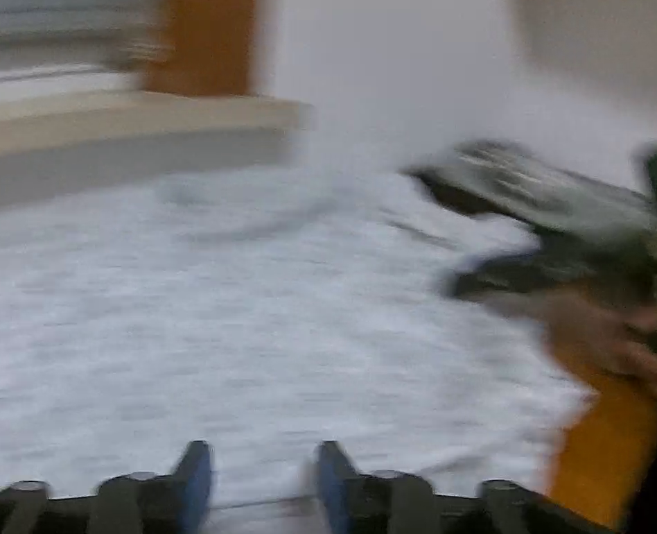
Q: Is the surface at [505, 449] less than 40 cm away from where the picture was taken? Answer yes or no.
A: Yes
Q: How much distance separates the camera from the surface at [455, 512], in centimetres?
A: 8.7 cm
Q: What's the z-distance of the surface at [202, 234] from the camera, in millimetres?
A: 373 mm
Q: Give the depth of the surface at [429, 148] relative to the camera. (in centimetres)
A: 71.6 cm
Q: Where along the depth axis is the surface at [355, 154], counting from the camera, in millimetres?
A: 615 mm
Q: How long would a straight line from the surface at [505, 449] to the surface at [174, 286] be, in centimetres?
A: 21.9 cm
